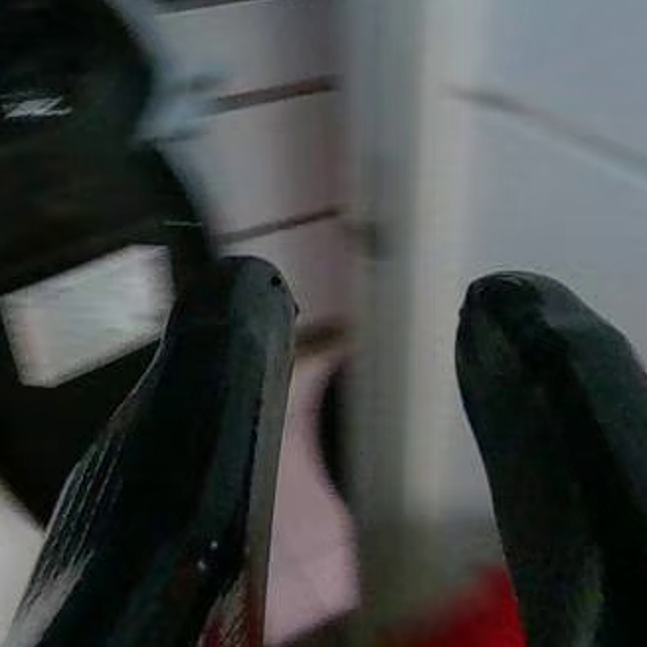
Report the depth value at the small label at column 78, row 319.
~369 millimetres
